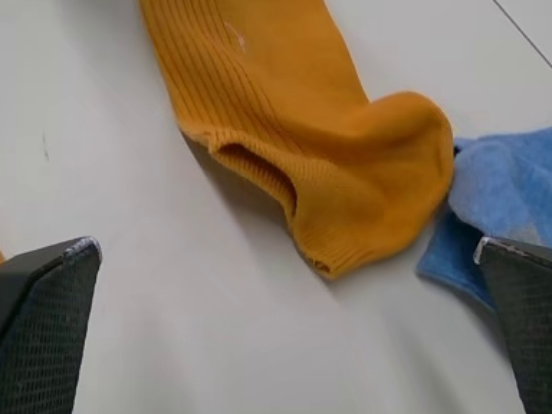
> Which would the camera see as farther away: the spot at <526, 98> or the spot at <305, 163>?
The spot at <526, 98>
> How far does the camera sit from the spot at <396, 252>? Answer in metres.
Approximately 0.196 meters
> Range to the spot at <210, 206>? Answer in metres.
Approximately 0.191 meters
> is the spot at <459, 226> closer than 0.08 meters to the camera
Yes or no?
No
